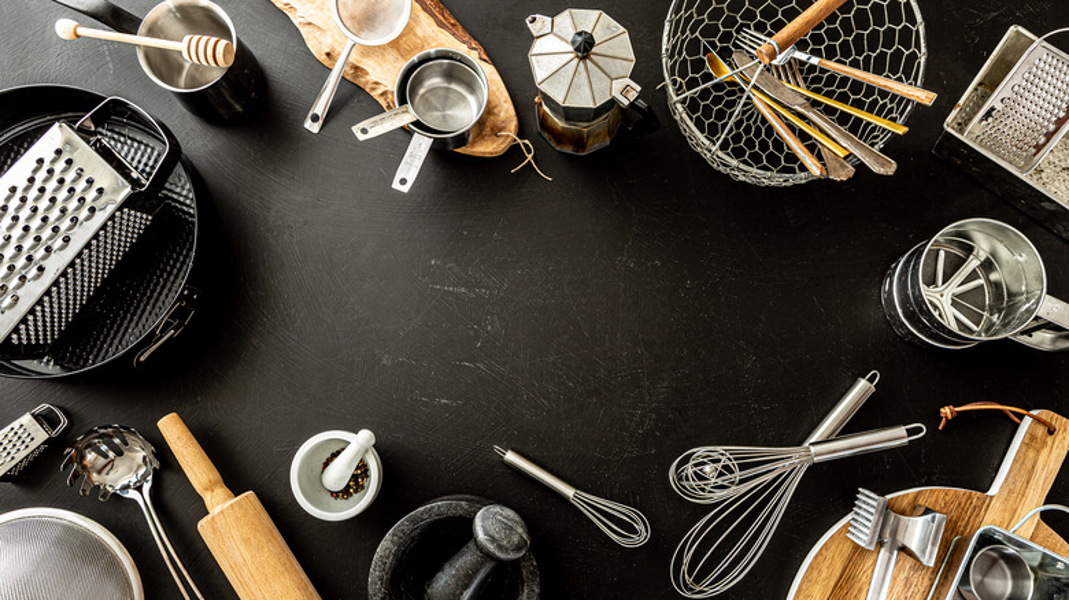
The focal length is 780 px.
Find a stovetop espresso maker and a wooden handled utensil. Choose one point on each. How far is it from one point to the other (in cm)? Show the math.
Stovetop espresso maker: at (584, 81), depth ≈ 65.0 cm
Wooden handled utensil: at (187, 47), depth ≈ 68.1 cm
Gap in the image plane ≈ 34.9 cm
Depth gap = 68.1 - 65.0 = 3.1 cm
Distance = √(gap in the image plane² + depth gap²) = √(34.9² + 3.1²) = 35.0 cm
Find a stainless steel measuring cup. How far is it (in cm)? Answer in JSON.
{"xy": [433, 107], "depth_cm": 77.0}
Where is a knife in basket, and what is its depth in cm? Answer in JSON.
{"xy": [817, 118], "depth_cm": 64.5}
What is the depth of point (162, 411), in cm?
76.2
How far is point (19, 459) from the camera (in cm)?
73.0
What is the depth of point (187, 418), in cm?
76.0
